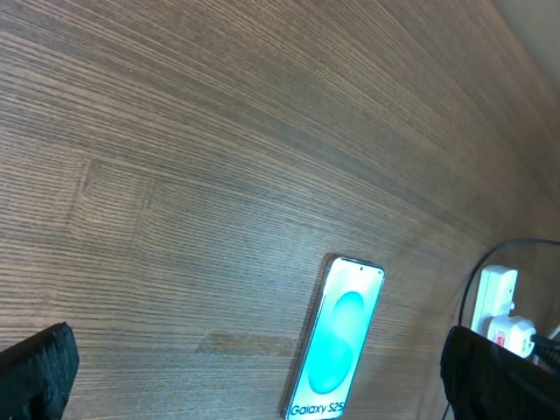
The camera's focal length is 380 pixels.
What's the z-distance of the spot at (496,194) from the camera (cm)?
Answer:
roughly 47.4 centimetres
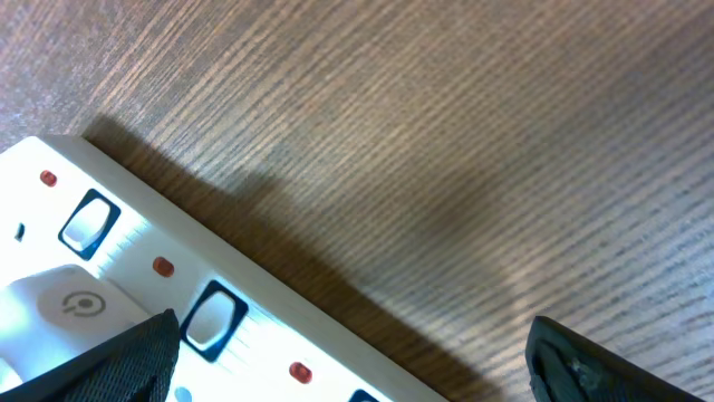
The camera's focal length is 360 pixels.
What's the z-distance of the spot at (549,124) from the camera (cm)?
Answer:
roughly 9.4 centimetres
